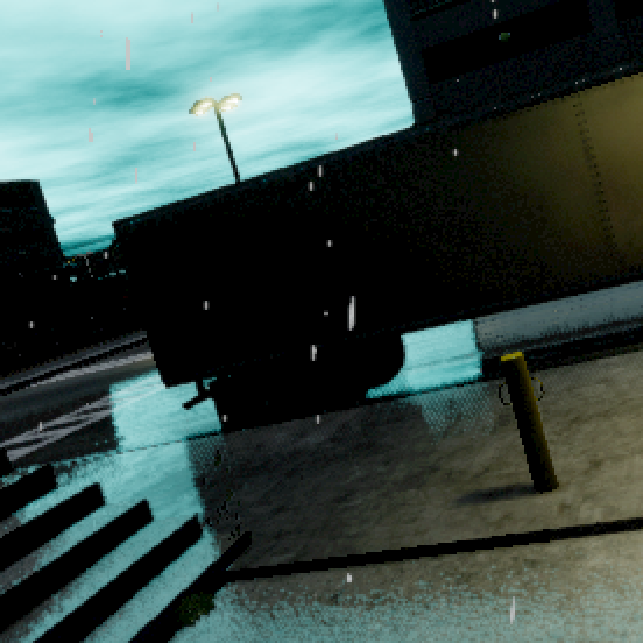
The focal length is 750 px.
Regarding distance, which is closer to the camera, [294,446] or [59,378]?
[294,446]

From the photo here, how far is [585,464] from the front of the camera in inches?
254

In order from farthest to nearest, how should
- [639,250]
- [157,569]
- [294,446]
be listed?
[294,446] → [639,250] → [157,569]

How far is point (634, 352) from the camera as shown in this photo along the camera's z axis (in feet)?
31.4

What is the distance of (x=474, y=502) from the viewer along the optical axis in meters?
6.48

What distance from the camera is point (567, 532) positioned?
544 centimetres

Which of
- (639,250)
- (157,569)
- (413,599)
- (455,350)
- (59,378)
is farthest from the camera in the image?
(59,378)

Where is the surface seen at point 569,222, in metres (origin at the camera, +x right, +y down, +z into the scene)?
(3.40, -1.35, 9.68)

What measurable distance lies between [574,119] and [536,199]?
3.78 ft

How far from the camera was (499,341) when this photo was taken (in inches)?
578

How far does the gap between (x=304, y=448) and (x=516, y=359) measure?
4.68 meters

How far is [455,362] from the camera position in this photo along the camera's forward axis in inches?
551

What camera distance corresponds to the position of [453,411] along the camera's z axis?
31.5 ft

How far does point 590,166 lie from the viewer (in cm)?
942

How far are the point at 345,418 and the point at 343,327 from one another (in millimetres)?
1377

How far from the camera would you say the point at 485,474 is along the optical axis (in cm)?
704

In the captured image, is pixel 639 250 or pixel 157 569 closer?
pixel 157 569

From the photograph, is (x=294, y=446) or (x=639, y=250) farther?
(x=294, y=446)

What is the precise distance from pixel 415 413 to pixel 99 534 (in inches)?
175

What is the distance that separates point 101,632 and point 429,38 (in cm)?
2899

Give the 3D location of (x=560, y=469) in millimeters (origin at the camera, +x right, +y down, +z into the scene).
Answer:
(2187, 1337, 6539)

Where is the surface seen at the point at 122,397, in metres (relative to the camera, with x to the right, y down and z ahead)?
(-5.81, 2.26, 24.11)

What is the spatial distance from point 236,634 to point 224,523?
93.7 inches
